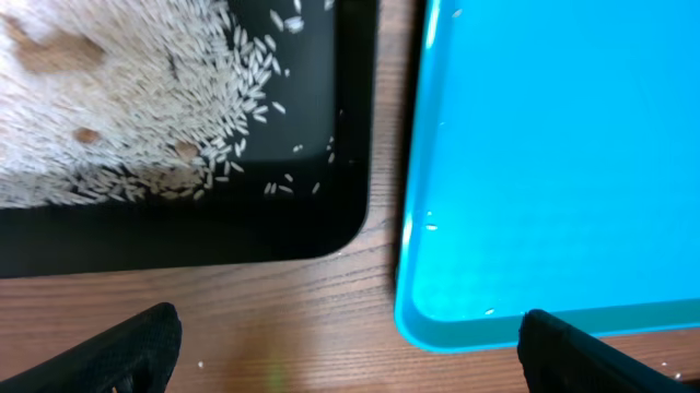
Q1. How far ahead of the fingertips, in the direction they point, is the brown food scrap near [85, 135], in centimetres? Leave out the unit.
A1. 7.7

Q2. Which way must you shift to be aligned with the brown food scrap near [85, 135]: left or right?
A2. left

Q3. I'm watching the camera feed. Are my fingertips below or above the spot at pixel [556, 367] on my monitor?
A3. above

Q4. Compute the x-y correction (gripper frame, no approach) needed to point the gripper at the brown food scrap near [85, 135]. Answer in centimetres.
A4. left: 11.3 / up: 3.0

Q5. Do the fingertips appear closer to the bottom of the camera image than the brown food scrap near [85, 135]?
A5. yes

